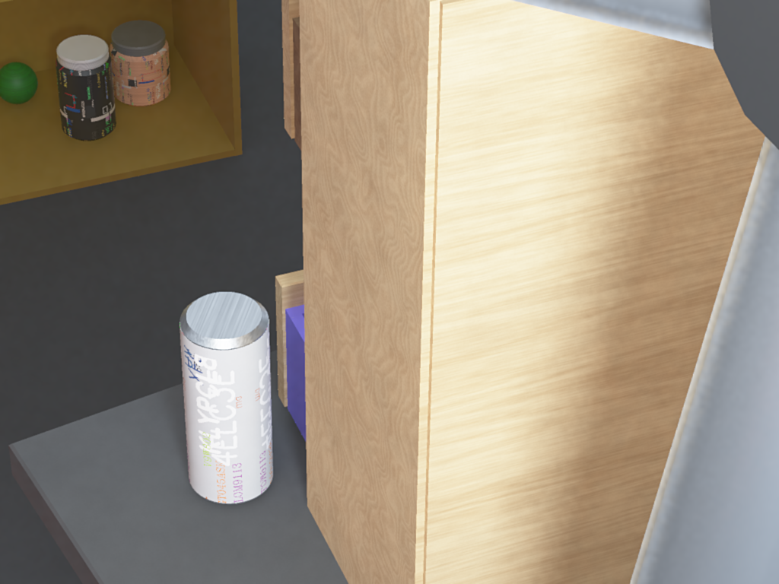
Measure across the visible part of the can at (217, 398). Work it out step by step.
Physical size ≈ 5.2 cm
Endpoints: (184, 399), (270, 397)
Apparent size = √((270 - 184)² + (399 - 397)²) = 86 px
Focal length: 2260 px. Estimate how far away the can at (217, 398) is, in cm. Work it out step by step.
Distance from the camera = focal length × physical size / apparent size = 2260 × 5.2 / 86 = 136.7 cm
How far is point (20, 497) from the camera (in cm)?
246.2
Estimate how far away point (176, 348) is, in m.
2.662
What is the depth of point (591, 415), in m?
1.196
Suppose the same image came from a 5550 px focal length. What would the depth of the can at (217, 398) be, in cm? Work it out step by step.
Distance from the camera = focal length × physical size / apparent size = 5550 × 5.2 / 86 = 335.6 cm
